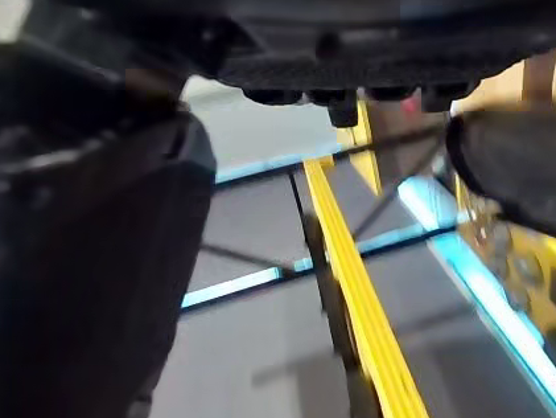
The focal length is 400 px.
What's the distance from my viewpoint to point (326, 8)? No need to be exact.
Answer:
Approx. 0.04 m
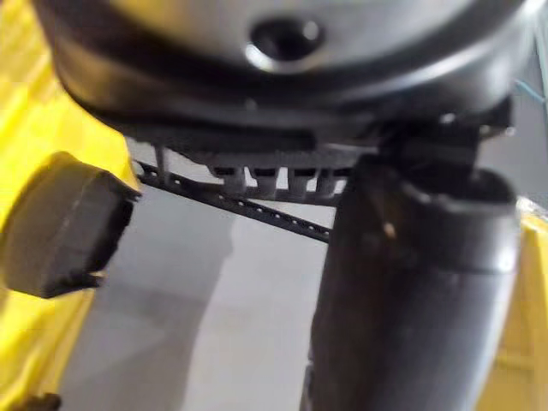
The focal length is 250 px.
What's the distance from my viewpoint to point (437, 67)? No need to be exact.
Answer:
Approx. 0.04 m
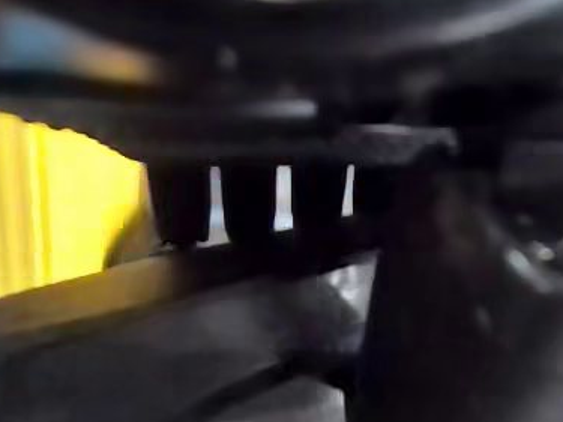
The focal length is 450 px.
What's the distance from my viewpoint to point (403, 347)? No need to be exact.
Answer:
Approx. 0.06 m
